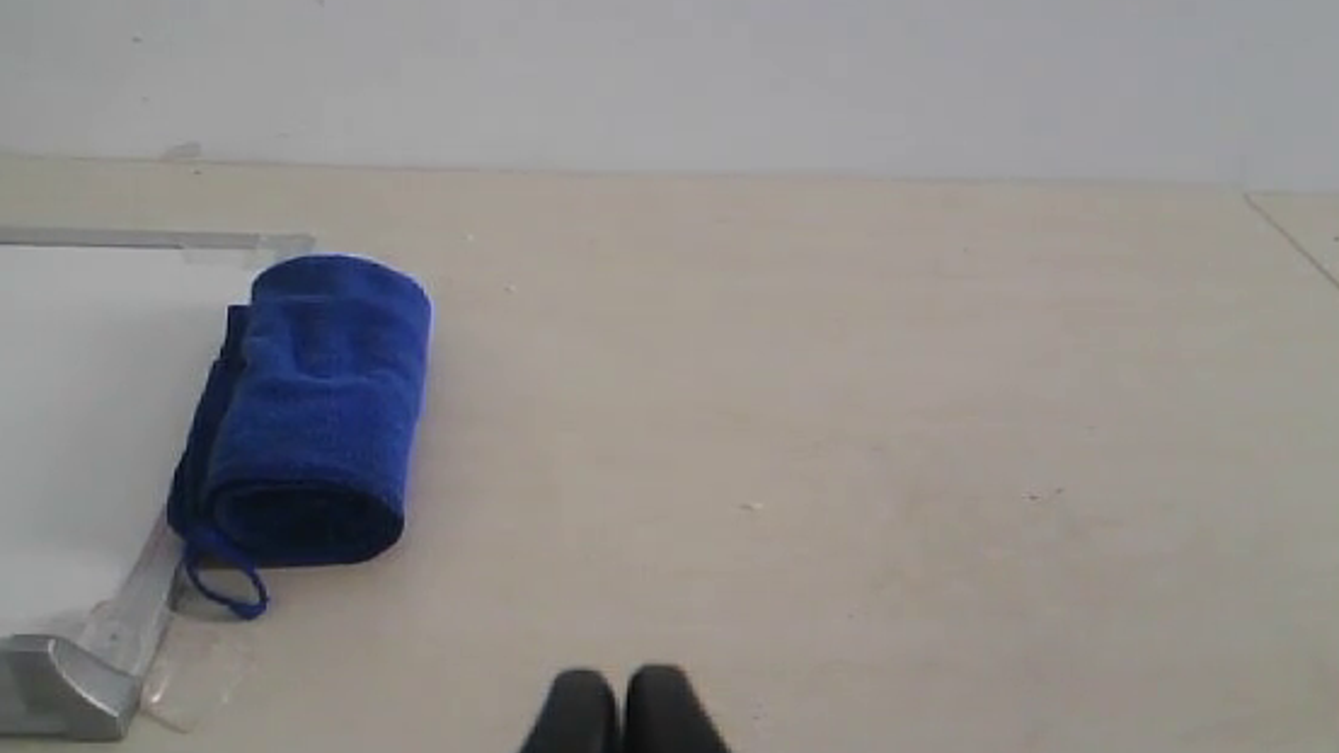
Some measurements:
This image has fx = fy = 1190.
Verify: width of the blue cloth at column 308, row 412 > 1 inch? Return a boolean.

true

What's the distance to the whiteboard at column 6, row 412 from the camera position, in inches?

about 18.4 inches

